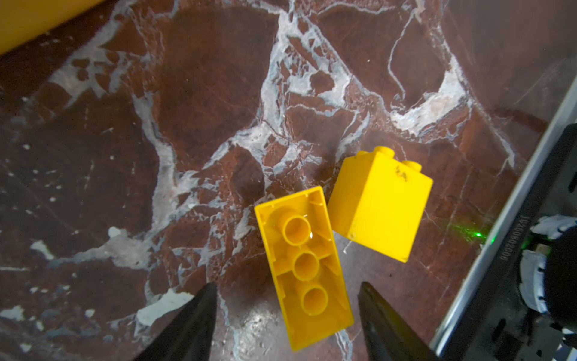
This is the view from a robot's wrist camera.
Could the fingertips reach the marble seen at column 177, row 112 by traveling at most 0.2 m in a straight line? Yes
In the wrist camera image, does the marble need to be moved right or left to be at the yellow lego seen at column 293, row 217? Right
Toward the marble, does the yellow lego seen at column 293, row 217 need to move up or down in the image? Up
